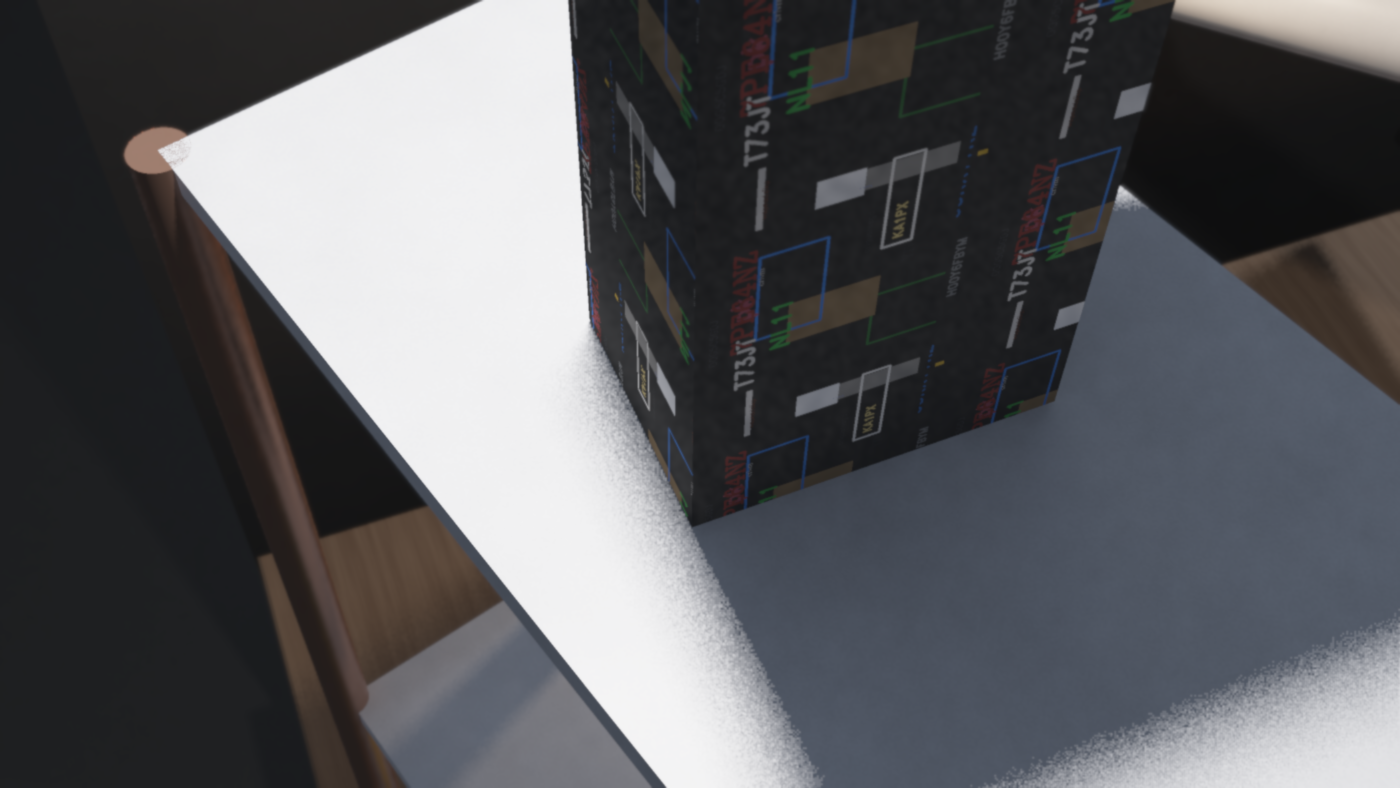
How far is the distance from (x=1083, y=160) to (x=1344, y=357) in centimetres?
92.9

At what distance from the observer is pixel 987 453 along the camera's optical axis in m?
0.35

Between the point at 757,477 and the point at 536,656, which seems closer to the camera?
the point at 757,477

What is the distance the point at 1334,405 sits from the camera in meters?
0.36

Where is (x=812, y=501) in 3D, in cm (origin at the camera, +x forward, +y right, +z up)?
(34.5, 2.4, -2.3)

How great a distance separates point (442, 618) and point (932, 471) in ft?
2.31

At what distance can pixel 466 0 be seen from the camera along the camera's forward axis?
2.854 feet

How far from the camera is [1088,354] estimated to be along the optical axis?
0.37 meters

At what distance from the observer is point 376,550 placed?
1.04 m

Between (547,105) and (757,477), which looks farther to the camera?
(547,105)

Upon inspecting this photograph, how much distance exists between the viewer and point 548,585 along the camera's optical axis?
0.33m

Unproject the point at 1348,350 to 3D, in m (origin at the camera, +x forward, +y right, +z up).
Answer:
(1.147, 0.455, 0.031)

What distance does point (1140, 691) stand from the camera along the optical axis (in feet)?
1.04

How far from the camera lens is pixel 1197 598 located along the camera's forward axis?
33.2 centimetres

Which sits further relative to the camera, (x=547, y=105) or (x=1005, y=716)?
(x=547, y=105)

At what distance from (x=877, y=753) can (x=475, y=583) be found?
73.8 cm

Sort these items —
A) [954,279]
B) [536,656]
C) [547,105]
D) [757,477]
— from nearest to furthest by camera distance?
[954,279] < [757,477] < [547,105] < [536,656]

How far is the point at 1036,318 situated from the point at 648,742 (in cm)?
11.5

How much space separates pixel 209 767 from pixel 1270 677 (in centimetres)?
143.4

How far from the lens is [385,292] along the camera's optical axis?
37.9cm

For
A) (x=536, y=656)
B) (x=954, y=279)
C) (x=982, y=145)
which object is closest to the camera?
(x=982, y=145)

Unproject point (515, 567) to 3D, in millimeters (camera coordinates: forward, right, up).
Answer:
(334, -38, -35)

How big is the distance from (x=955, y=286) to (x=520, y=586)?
10.6 cm
